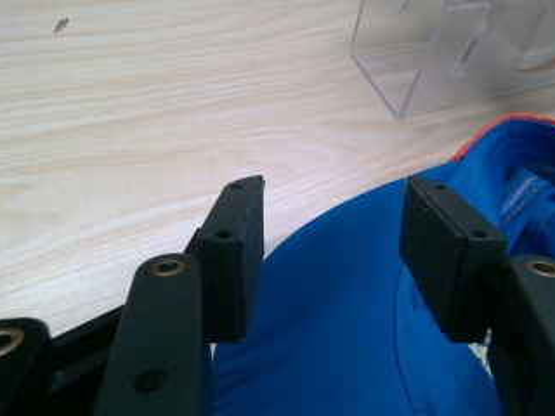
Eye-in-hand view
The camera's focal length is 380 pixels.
Okay, point x=104, y=184 versus the blue brim seen at x=349, y=331: which one's closer to the camera?
The blue brim seen at x=349, y=331.

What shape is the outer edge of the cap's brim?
A smooth curve.

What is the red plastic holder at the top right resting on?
The holder is clear, not red; it's on a pale wood-grain surface.

How far back from the lens is point x=267, y=195?
Around 18.5 cm.

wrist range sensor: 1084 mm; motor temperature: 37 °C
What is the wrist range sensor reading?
1084 mm

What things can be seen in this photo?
A blue cap with some red on it, a clear plastic holder, a pale wood-grain surface and the black gripper's jaws.

